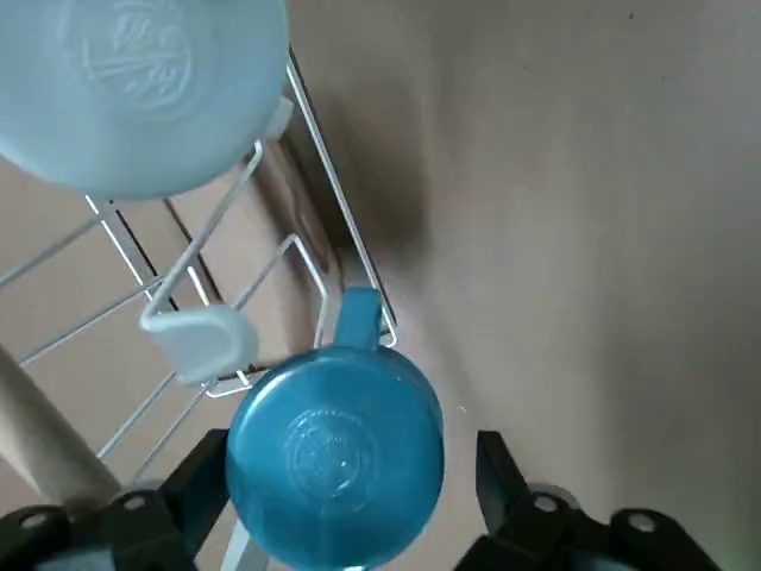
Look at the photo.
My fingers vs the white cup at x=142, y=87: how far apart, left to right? 0.037 metres left or so.
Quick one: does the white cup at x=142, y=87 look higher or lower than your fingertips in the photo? The white cup at x=142, y=87 is higher in the photo.
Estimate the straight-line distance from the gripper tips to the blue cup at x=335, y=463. About 0.033 metres.
